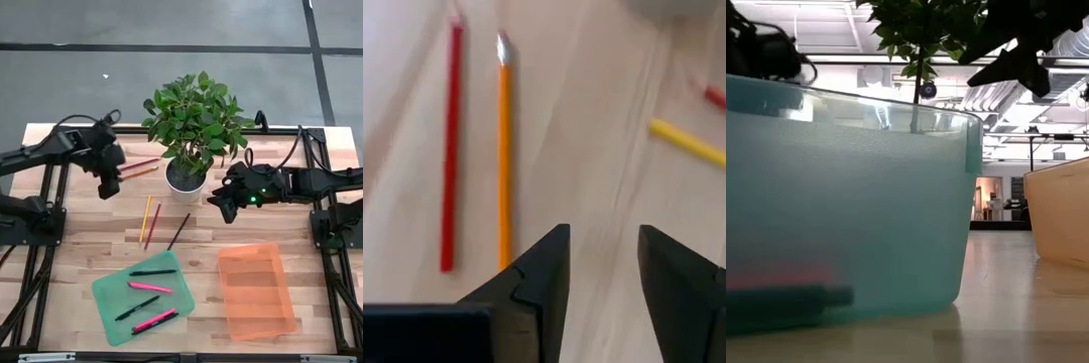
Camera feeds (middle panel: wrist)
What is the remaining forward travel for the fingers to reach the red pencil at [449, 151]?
Still 10.2 cm.
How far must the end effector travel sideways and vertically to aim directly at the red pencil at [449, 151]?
Move 9.3 cm left and 0.5 cm up.
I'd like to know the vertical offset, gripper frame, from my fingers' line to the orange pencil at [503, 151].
That's 0.4 cm up, gripper frame.
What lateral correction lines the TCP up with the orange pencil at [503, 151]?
That's 5.9 cm left.
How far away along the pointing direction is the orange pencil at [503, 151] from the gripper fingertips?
10.5 cm along the approach axis.
